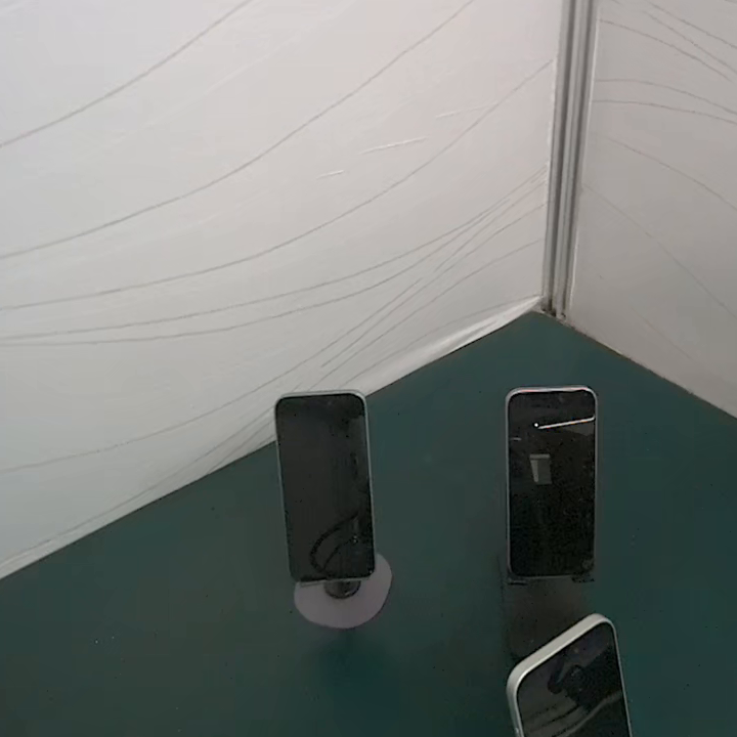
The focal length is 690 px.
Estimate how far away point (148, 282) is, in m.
0.615
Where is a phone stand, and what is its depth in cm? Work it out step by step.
Pixel: (332, 606)
Opposite edges: (301, 614), (391, 582)
Apparent size = √((391 − 301)² + (614 − 582)²) = 96 px
Actual size ≈ 8.1 cm
Depth = focal length × actual size / apparent size = 690 × 8.1 / 96 = 58.2 cm
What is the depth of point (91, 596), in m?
0.612
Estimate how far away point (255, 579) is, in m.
0.625
